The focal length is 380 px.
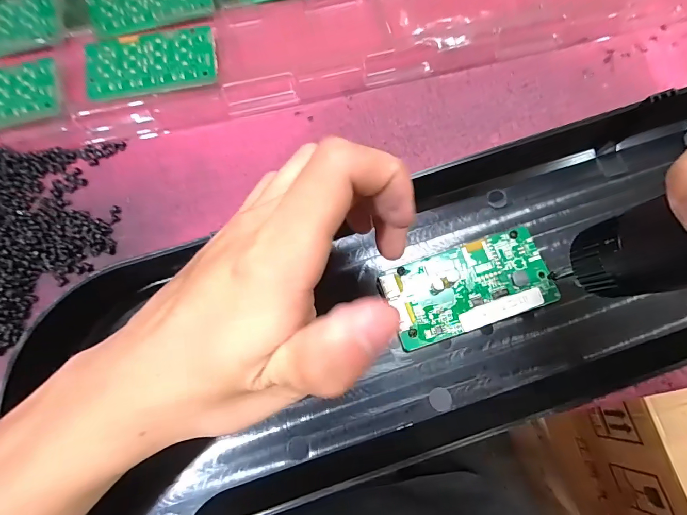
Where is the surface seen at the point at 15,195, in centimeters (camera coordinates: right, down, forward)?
(-21.5, -4.1, 25.1)

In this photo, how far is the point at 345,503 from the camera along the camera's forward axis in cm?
34.4

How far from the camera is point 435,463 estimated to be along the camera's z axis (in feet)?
1.258

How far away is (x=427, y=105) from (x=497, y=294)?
14.5 cm

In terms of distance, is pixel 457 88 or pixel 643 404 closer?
pixel 457 88

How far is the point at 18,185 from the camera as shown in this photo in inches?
9.94

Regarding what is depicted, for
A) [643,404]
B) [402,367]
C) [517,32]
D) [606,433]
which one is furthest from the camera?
[606,433]

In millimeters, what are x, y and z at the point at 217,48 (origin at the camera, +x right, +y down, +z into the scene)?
(-93, -156, 284)

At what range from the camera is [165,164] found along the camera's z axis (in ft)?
0.856

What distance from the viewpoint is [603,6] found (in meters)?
0.295

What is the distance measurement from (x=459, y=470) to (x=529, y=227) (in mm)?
278

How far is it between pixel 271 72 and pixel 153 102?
0.282 feet

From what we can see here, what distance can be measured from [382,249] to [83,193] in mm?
214

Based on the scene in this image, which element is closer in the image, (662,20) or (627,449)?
(662,20)

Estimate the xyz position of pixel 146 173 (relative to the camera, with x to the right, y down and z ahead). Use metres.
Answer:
(-0.133, -0.057, 0.258)

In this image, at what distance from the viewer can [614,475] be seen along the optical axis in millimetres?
512

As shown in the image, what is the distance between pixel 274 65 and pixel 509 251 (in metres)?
0.212

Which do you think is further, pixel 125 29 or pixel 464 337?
pixel 125 29

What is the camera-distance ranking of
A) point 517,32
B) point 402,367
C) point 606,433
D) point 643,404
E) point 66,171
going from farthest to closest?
1. point 606,433
2. point 643,404
3. point 517,32
4. point 66,171
5. point 402,367

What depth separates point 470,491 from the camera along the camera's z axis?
0.369 m

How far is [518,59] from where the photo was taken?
0.933 ft

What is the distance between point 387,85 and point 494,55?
0.084 meters

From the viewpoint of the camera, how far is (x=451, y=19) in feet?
0.969
